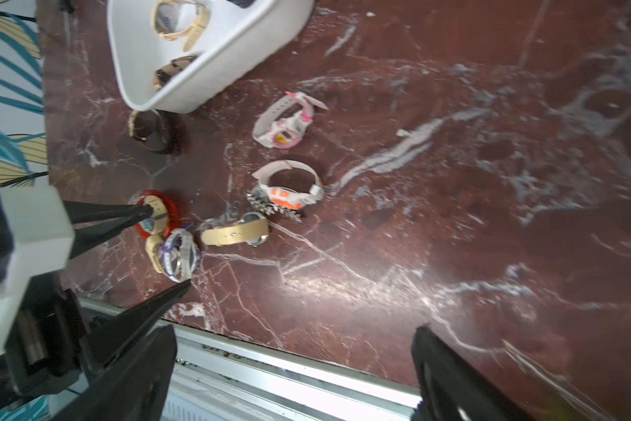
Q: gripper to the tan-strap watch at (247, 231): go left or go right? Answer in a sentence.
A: To bring the tool in line with the tan-strap watch at (247, 231), nudge it left.
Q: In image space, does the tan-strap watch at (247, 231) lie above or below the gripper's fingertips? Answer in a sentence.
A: In the image, the tan-strap watch at (247, 231) is above the gripper's fingertips.
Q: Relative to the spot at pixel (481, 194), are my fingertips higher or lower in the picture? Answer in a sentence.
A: The fingertips are lower in the picture.
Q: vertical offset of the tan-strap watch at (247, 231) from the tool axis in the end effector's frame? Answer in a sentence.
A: The TCP, moving up or down in the end effector's frame to center on the tan-strap watch at (247, 231), needs to go 0.037 metres down.
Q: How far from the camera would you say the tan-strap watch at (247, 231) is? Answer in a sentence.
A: The estimated depth of the tan-strap watch at (247, 231) from the camera is 0.226 metres.
